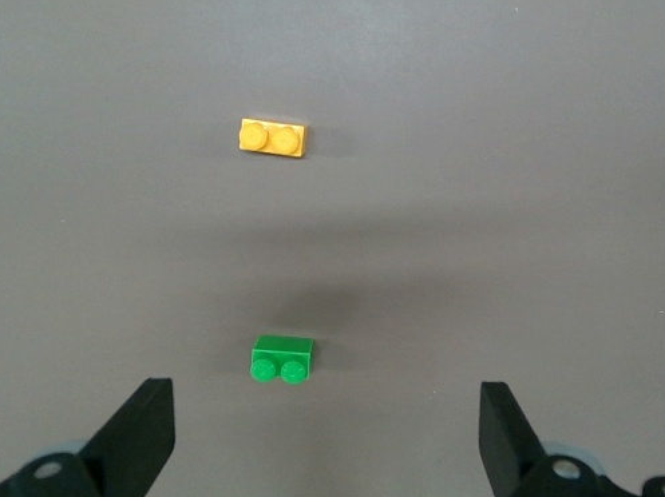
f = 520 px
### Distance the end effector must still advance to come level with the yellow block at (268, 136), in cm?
36.6 cm in the pointing direction.

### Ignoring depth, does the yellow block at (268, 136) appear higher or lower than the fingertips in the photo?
In the photo, the yellow block at (268, 136) appears higher than the fingertips.

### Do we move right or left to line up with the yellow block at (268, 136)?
Confirmed: left.

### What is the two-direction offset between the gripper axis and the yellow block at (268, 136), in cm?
Shift 8.5 cm to the left and 8.9 cm up.

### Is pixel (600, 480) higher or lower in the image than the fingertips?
In the image, pixel (600, 480) appears lower than the fingertips.

